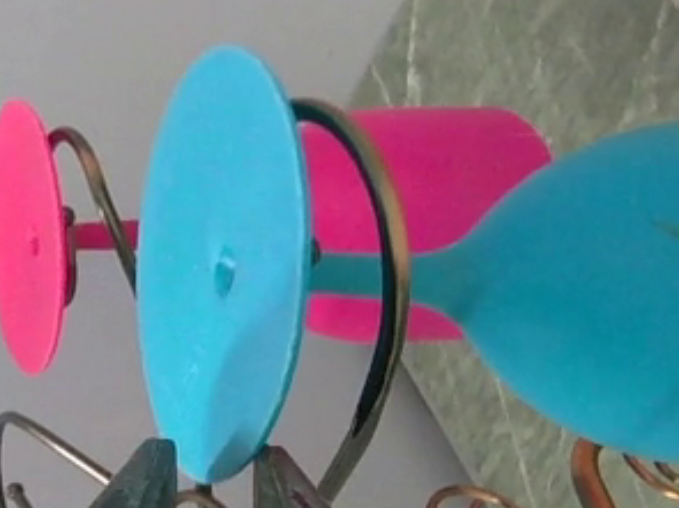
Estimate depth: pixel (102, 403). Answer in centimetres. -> About 54.7 centimetres.
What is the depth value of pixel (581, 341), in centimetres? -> It's 15.3 centimetres away.
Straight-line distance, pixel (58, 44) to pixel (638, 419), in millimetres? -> Around 445 millimetres, point to point.
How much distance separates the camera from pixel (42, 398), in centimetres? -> Its depth is about 53.1 centimetres.
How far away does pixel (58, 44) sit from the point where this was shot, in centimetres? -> Approximately 51.7 centimetres.
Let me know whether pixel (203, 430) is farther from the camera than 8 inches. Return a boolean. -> false
